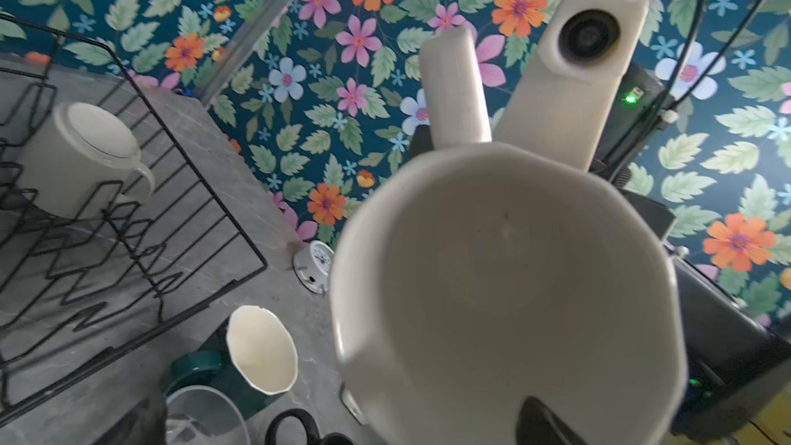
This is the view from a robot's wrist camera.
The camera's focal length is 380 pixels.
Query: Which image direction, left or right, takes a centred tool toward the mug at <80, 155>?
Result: Left
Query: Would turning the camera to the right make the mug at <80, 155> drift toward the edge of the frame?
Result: Yes
